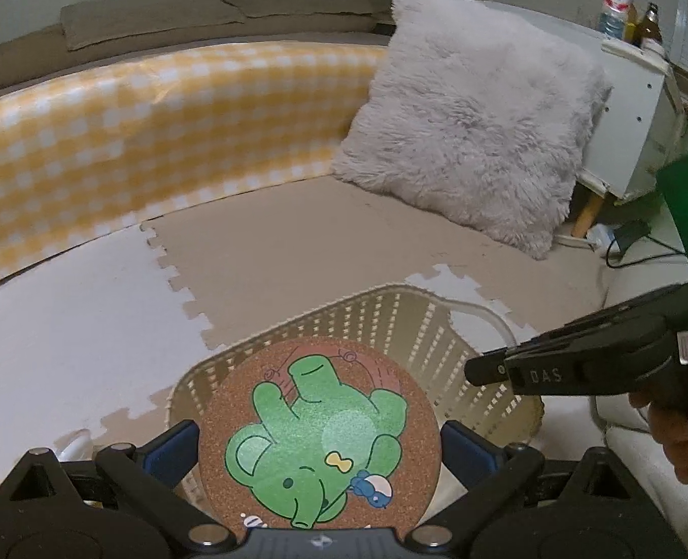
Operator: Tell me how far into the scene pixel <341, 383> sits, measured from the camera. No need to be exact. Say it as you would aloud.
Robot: Fourteen centimetres.
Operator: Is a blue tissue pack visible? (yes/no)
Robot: No.
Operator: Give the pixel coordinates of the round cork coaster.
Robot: <319, 435>
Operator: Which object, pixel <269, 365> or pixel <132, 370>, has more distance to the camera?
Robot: Pixel <132, 370>.
